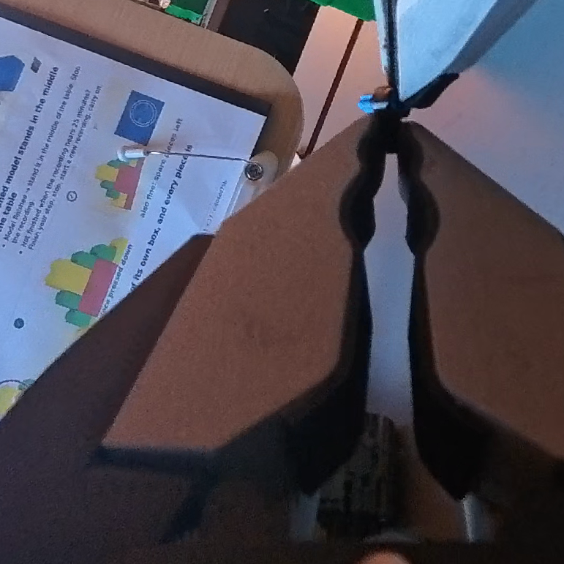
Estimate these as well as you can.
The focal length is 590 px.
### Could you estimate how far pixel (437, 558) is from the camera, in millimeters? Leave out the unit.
55

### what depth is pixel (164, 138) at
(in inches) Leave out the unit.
15.5

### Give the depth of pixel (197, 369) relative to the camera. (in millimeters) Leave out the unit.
80

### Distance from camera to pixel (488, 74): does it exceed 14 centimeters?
Yes.

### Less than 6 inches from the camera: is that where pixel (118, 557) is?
Yes.

